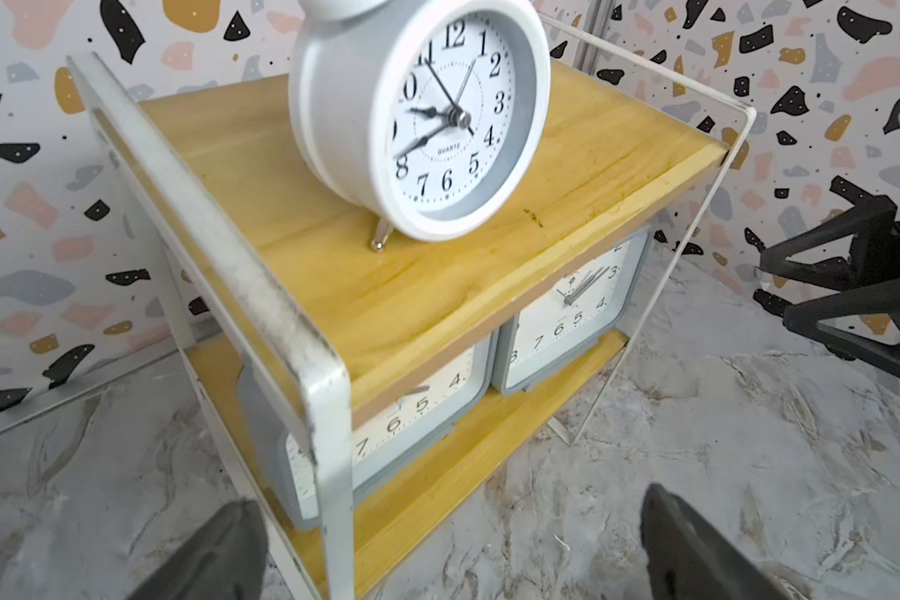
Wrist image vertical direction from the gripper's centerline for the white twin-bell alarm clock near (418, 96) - Up
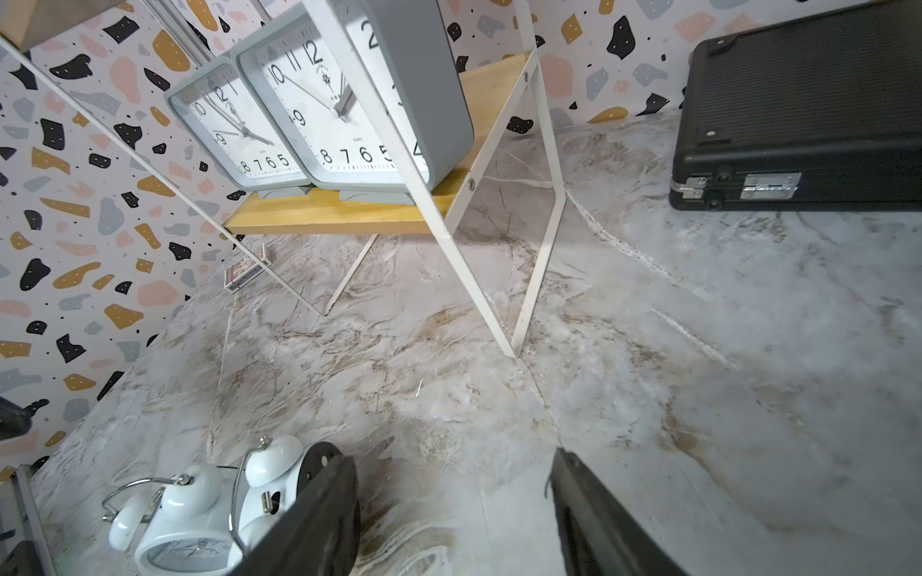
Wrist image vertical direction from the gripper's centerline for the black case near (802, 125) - Up
